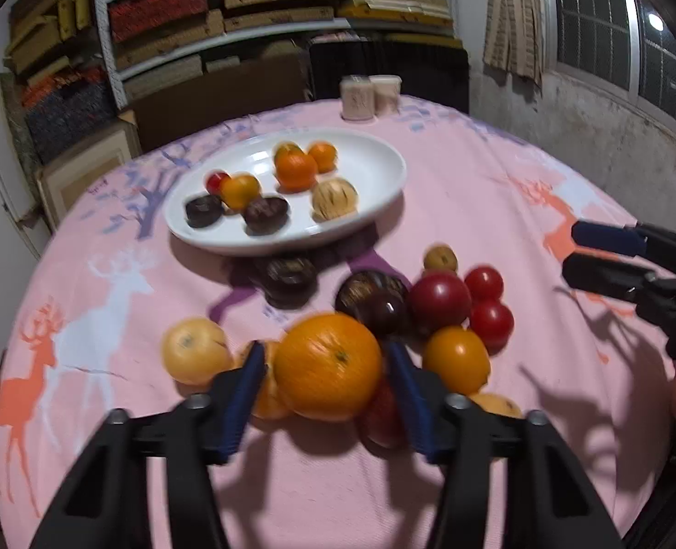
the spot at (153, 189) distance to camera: 36 centimetres
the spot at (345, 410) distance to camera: 10 centimetres
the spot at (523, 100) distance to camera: 111 centimetres
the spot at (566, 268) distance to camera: 10 centimetres
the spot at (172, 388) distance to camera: 15 centimetres
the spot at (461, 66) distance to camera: 125 centimetres
